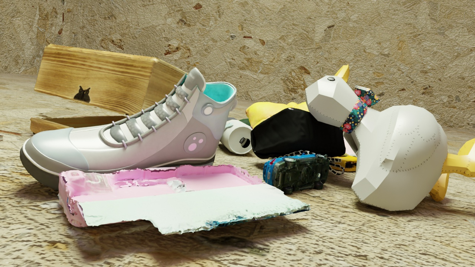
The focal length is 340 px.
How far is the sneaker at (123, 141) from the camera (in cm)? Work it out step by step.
Opposite edges: (30, 174), (236, 89)
Actual size parallel to the image plane: about 28.0 cm
Size in pixels = sqrt((236 - 30)^2 + (174 - 89)^2) = 223 px
Distance = focal length * actual size / size in pixels = 340 * 28.0 / 223 = 42.7 cm
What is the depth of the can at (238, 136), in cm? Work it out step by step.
Opposite edges: (235, 119), (235, 153)
Actual size parallel to the image plane: about 7.4 cm
Size in pixels = 153 - 119 = 34 px
Distance = focal length * actual size / size in pixels = 340 * 7.4 / 34 = 74.0 cm
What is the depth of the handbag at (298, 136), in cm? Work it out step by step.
Opposite edges: (251, 134), (342, 131)
Actual size parallel to the image plane: about 16.6 cm
Size in pixels = sqrt((342 - 251)^2 + (134 - 131)^2) = 91 px
Distance = focal length * actual size / size in pixels = 340 * 16.6 / 91 = 62.0 cm
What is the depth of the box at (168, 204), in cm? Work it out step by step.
Opposite edges: (66, 215), (309, 205)
Actual size parallel to the image plane: about 26.0 cm
Size in pixels = sqrt((309 - 66)^2 + (215 - 205)^2) = 243 px
Distance = focal length * actual size / size in pixels = 340 * 26.0 / 243 = 36.4 cm
